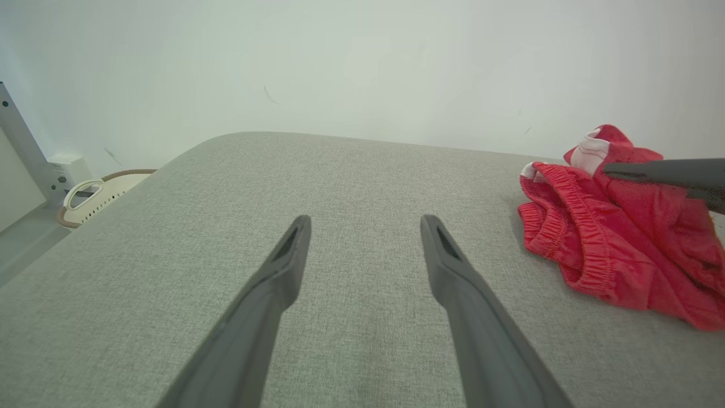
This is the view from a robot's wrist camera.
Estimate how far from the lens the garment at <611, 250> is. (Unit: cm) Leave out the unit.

17.9

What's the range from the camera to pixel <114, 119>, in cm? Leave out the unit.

61.4

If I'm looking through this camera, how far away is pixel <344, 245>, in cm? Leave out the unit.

22.1

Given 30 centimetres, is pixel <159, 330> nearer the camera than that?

Yep

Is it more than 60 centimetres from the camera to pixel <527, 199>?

Nope

